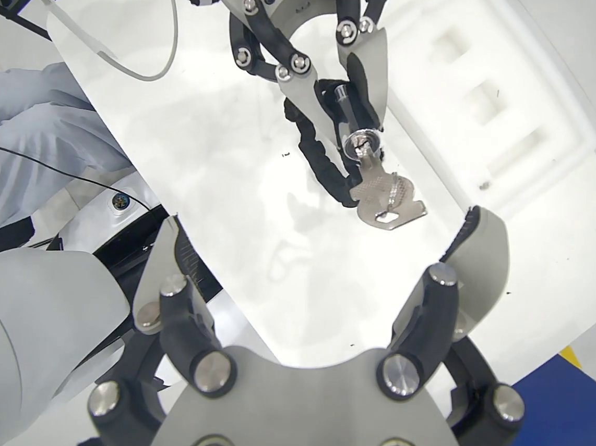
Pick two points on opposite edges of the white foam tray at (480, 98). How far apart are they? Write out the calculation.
Actual size ~ 22.1 cm
Edges: (414, 142), (542, 50)
Size in the image = sqrt((542 - 414)**2 + (142 - 50)**2) = 158 px
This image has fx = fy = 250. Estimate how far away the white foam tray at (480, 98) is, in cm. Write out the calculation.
Depth = focal length * actual size / size in the image = 250 * 22.1 / 158 = 35.0 cm
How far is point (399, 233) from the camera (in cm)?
38.7
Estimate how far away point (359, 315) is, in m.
0.398
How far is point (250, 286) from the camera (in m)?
0.402
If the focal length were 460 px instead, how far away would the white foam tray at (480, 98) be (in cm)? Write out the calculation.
Depth = focal length * actual size / size in the image = 460 * 22.1 / 158 = 64.3 cm
